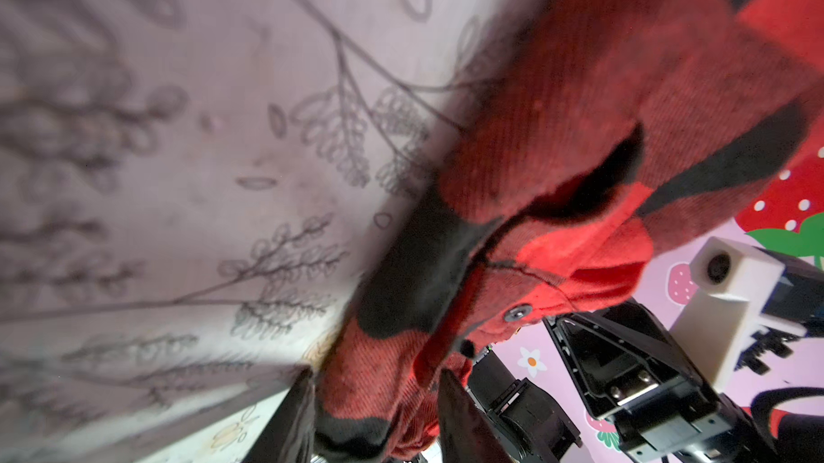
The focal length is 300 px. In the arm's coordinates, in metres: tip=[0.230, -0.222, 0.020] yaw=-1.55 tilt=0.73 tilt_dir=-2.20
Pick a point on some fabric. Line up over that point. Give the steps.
Fabric: at (686, 91)
Where the gripper would land: (376, 383)
Gap right in the picture ≈ 0.061 m
Gap up in the picture ≈ 0.076 m
Picture right, in the arm's axes = (cos(yaw), sin(yaw)) = (cos(-1.55), sin(-1.55)) = (0.021, -1.000)
Picture up, in the arm's axes = (-sin(yaw), cos(yaw)) = (1.000, 0.021)
Move = gap right × picture right + gap up × picture up = 0.061 × (0.021, -1.000) + 0.076 × (1.000, 0.021) = (0.077, -0.059) m
New position = tip + move = (0.230, -0.222) + (0.077, -0.059) = (0.307, -0.281) m
Distance to move = √(0.077² + (-0.059)²) = 0.097 m
Already lined up (within 0.02 m)? 0.097 ≥ 0.02, so no
